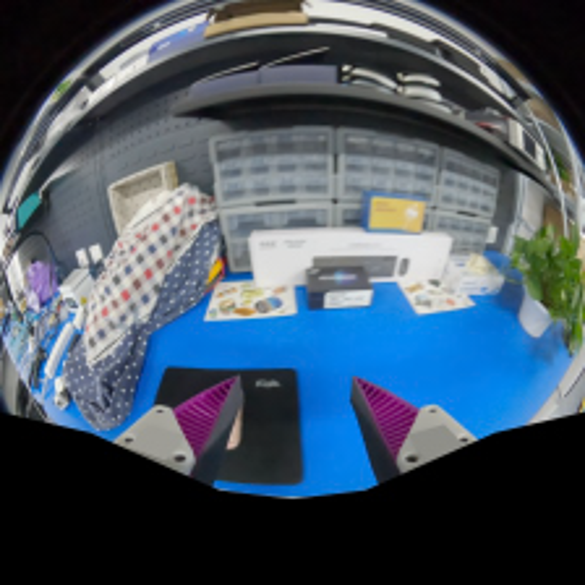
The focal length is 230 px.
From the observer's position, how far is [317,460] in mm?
253

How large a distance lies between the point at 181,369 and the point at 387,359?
0.394 m

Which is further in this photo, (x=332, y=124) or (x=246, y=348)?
(x=332, y=124)

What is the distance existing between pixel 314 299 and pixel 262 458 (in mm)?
337

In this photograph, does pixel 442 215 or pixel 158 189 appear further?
pixel 158 189

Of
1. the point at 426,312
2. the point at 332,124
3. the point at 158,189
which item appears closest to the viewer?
the point at 426,312

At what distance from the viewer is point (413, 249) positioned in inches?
20.63

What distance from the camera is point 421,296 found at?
527 mm

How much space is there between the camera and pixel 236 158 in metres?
0.454

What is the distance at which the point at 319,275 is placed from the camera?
52.8cm

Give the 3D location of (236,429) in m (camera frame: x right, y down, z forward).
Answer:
(-0.084, 0.204, 0.287)

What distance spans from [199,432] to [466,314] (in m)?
0.612

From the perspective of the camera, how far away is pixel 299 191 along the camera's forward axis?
512 mm

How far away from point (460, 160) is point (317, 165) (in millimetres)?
422

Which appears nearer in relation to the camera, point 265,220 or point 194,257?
point 194,257

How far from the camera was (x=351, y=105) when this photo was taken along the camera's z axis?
0.397 metres

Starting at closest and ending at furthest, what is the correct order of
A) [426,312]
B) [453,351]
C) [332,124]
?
[453,351], [426,312], [332,124]

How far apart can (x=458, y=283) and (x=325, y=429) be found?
511 millimetres

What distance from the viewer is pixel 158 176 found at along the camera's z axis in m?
0.574

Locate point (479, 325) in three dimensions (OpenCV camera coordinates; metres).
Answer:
(0.467, 0.084, 0.422)

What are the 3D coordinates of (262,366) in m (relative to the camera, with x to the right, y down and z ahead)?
(-0.055, 0.136, 0.397)

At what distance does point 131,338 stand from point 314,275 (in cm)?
44.4

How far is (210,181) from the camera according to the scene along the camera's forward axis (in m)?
0.621
